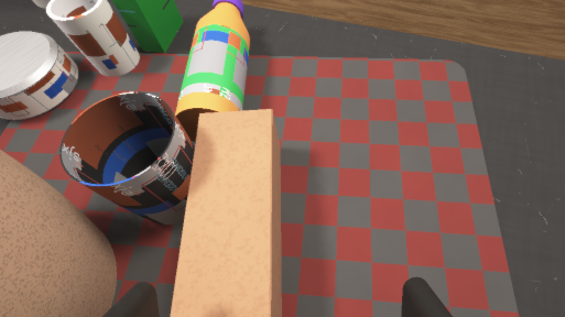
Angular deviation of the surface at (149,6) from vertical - 0 degrees
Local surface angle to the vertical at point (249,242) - 90 degrees
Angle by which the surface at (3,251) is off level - 88 degrees
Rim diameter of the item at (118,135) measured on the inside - 63 mm
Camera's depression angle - 58 degrees
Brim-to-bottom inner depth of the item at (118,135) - 69 mm
